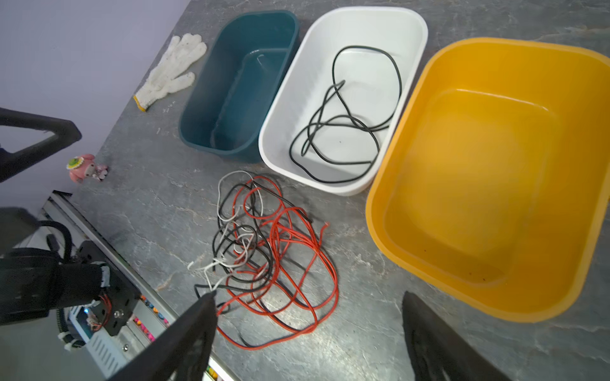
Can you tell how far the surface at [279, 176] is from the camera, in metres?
0.338 metres
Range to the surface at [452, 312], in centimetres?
22.5 centimetres
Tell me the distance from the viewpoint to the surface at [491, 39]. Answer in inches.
8.9 inches
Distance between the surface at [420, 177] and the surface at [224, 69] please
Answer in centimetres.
38.1 centimetres
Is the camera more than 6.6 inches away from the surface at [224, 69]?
yes
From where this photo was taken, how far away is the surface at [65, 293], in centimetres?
32.2 centimetres
